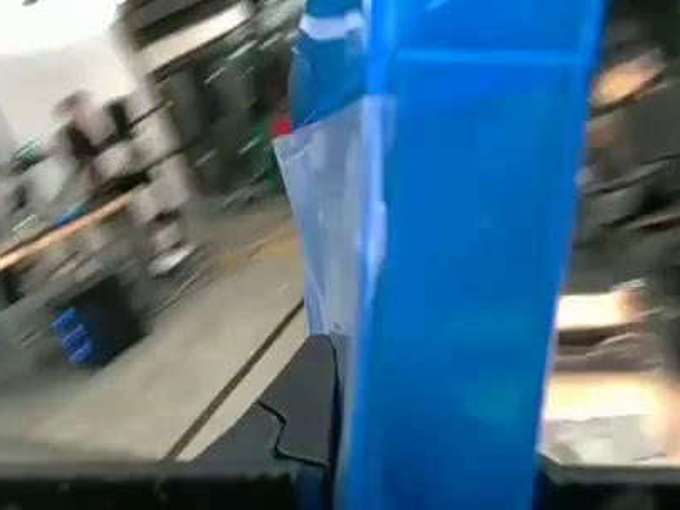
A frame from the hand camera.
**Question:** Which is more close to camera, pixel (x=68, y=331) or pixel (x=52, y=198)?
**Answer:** pixel (x=68, y=331)

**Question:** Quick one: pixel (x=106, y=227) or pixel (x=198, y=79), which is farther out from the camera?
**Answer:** pixel (x=198, y=79)

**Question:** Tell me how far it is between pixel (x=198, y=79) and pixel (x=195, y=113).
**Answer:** 0.28 meters

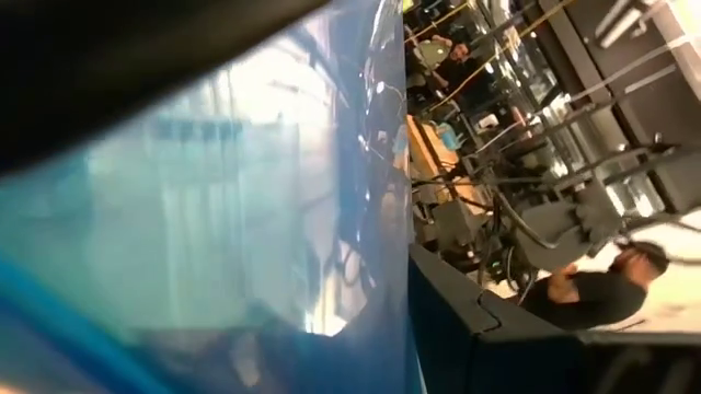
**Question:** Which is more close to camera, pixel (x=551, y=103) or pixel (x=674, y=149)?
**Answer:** pixel (x=674, y=149)

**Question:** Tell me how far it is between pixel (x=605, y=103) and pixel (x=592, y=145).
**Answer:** 0.42 meters

